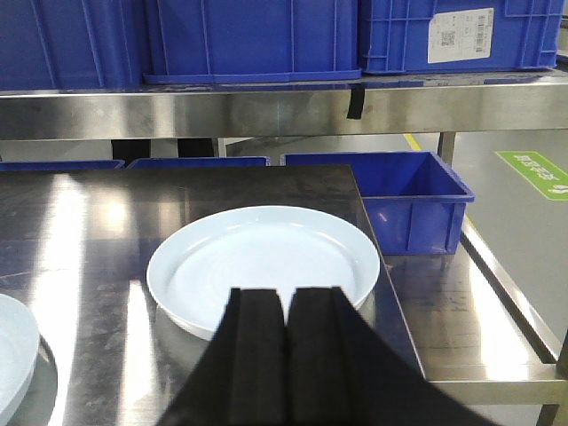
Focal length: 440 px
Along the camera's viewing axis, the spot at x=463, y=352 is 81 cm out.
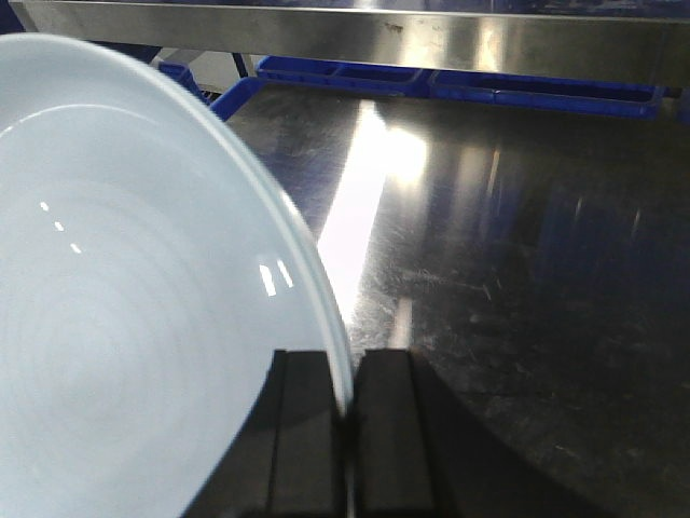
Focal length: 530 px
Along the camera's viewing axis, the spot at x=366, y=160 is 58 cm out.
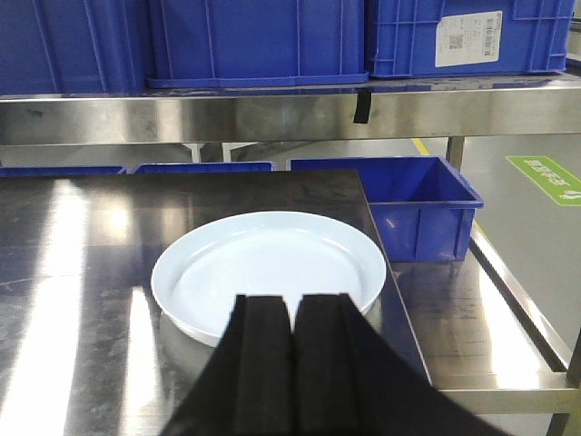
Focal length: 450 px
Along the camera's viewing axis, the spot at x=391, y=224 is 103 cm out.
